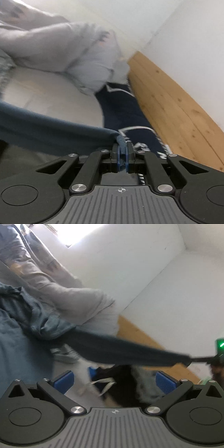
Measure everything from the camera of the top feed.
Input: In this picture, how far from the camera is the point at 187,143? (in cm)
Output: 66.7 cm
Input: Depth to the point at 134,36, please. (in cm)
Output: 128.0 cm
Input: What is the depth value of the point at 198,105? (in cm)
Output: 69.2 cm
